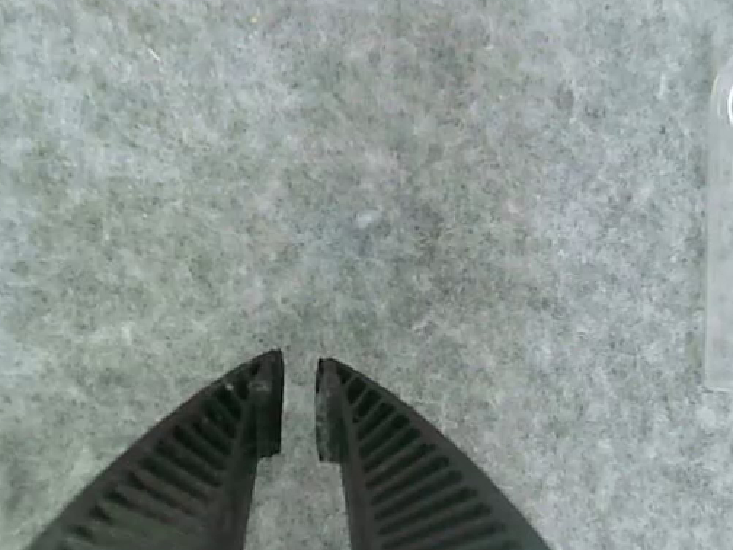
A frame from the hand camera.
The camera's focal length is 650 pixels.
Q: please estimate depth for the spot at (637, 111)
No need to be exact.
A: 184 mm.
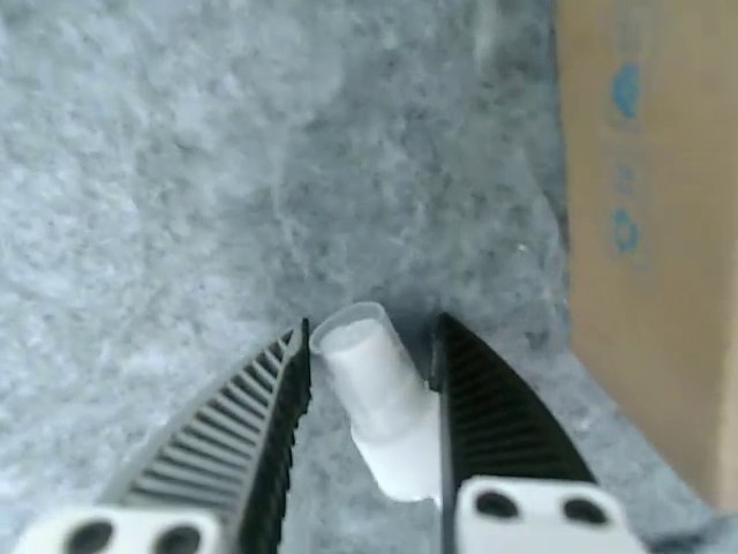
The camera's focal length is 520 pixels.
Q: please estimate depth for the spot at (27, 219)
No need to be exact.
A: 114 mm.
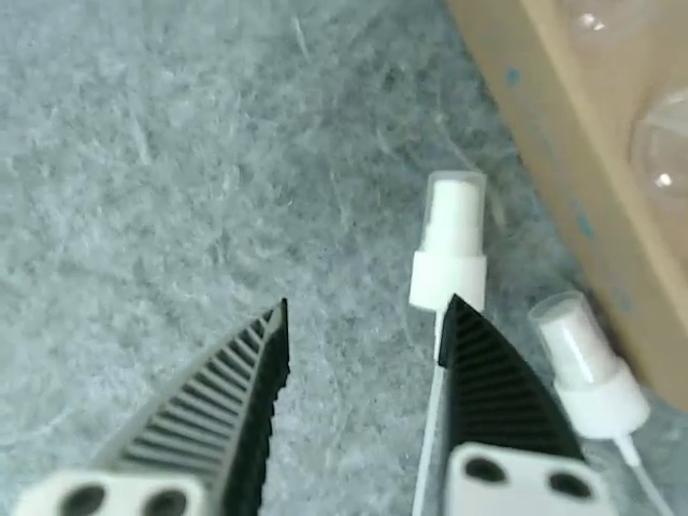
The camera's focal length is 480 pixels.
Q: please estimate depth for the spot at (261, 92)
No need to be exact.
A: 165 mm.
